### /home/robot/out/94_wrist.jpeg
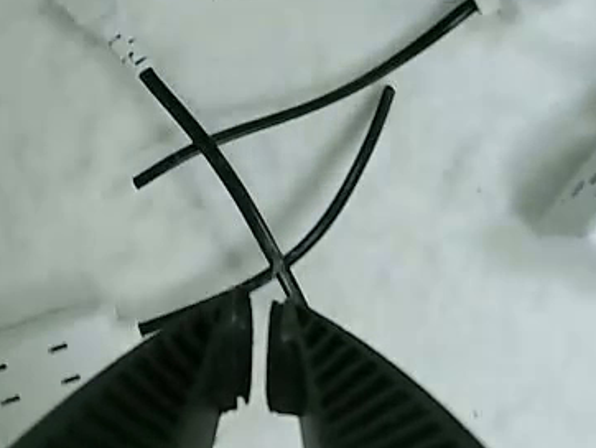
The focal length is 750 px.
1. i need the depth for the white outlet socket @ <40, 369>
26.3 cm.
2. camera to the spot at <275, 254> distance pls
26.1 cm.
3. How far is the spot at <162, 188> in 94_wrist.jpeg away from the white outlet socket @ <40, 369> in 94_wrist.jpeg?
7.7 cm.
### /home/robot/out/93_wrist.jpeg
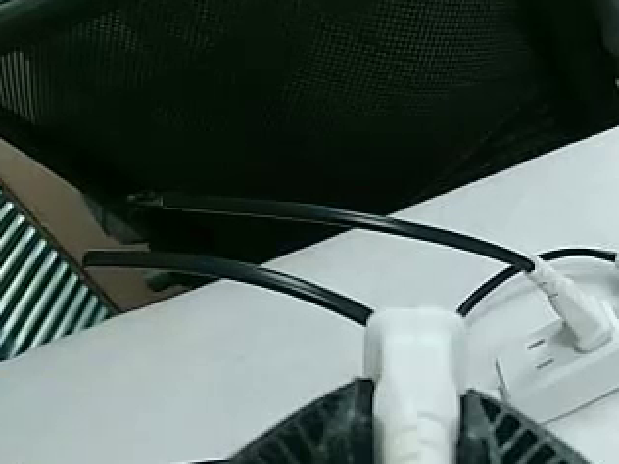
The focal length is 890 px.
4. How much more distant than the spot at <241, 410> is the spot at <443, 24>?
16.8 cm.
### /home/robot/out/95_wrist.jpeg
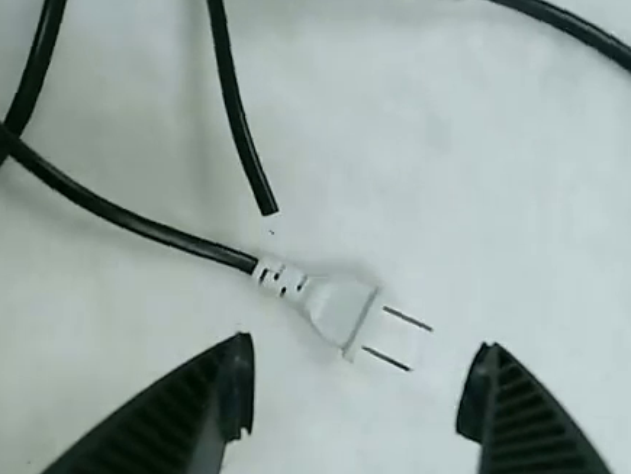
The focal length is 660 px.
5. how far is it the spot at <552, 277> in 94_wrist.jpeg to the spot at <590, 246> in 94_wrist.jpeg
3.7 cm.
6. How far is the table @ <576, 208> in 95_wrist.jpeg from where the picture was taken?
19.3 cm.
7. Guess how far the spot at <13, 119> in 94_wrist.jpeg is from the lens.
26.3 cm.
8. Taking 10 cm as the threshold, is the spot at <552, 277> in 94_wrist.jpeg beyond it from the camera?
Yes.
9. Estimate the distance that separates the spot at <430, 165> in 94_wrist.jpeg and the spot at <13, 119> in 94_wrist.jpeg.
14.9 cm.
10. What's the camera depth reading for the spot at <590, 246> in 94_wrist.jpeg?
23.6 cm.
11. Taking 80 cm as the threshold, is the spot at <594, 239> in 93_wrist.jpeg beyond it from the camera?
No.
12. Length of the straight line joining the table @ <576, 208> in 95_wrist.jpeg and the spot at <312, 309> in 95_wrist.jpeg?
8.0 cm.
